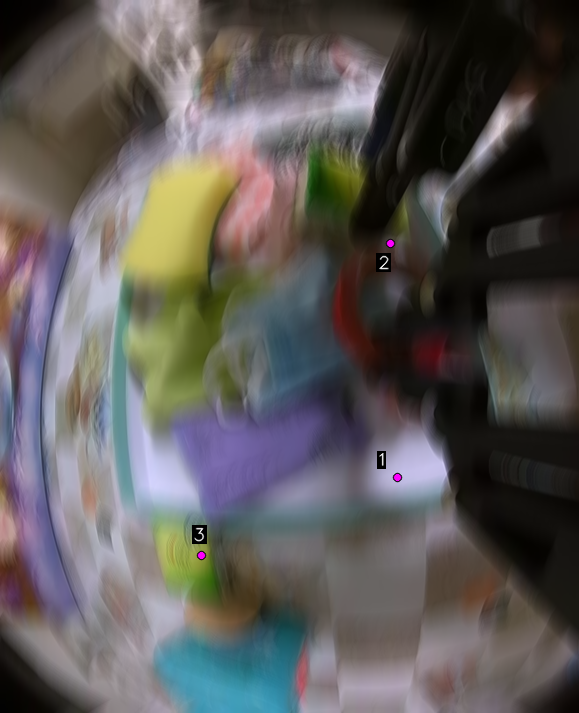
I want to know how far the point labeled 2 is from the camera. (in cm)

13.8 centimeters

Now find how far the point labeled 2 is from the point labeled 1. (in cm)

13.1 centimeters

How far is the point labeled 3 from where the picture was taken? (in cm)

13.0 centimeters

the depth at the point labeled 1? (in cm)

13.7 centimeters

